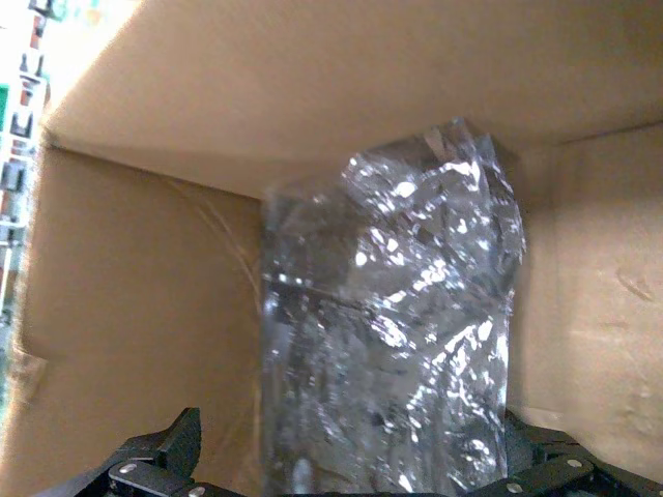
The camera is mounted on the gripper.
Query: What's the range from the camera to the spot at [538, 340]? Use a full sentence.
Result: The distance between the lens and the spot at [538, 340] is 7.2 in.
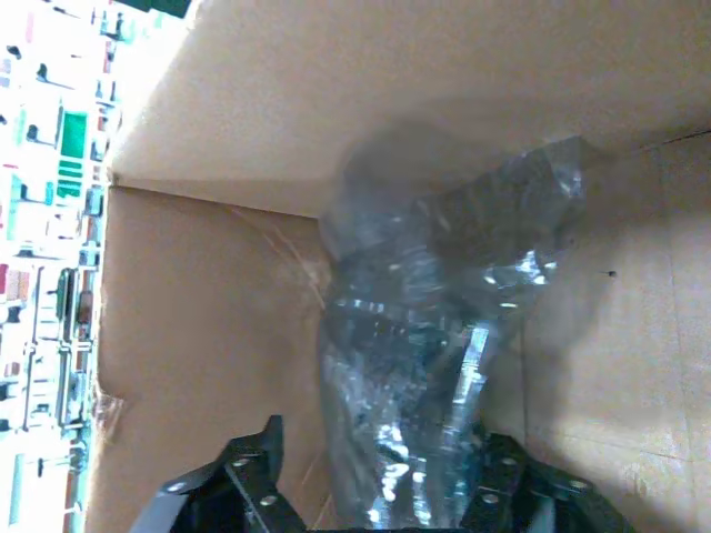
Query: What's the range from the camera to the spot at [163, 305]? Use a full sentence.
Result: The distance between the lens and the spot at [163, 305] is 8.6 in.
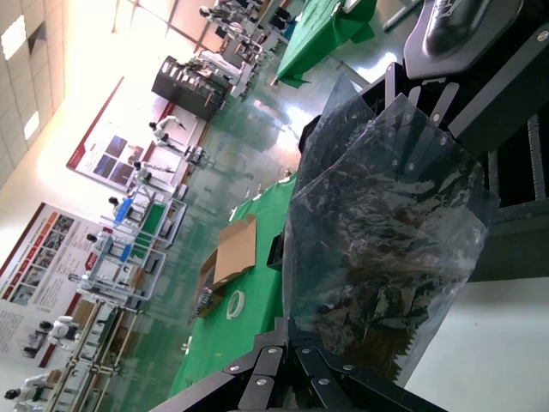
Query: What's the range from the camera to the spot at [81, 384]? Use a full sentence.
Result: The distance between the lens and the spot at [81, 384] is 221.4 in.
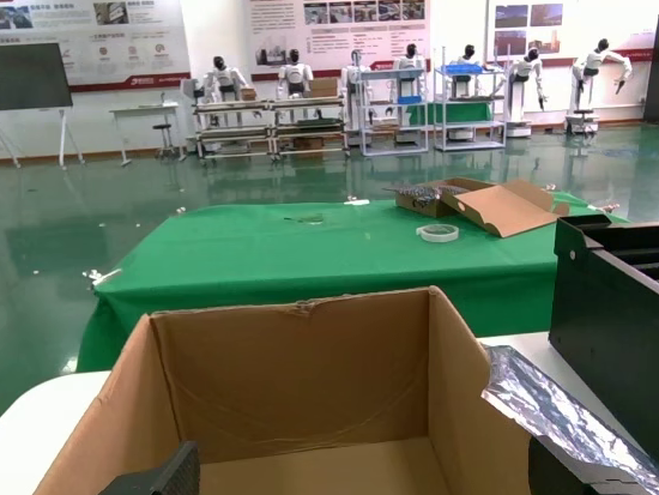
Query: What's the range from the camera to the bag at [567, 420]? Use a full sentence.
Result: The distance between the lens and the bag at [567, 420] is 8.8 in.
